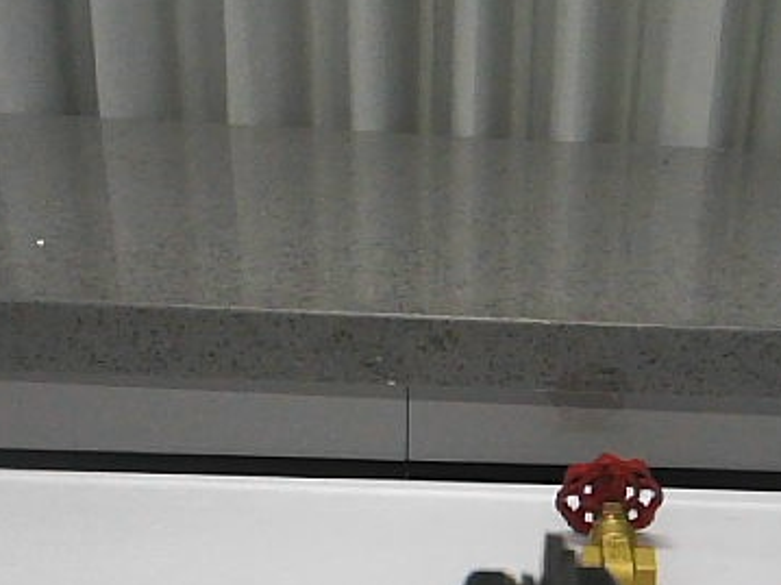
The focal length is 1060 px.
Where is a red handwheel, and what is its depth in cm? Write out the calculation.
Pixel: (612, 479)
Endpoints: (559, 497), (660, 486)
Apparent size = sqrt((660 - 559)**2 + (497 - 486)**2) = 102 px
Physical size ~ 5.1 cm
Depth = focal length * physical size / apparent size = 1060 * 5.1 / 102 = 53.0 cm
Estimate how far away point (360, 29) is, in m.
1.06
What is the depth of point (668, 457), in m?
0.60
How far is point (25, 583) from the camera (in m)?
0.49
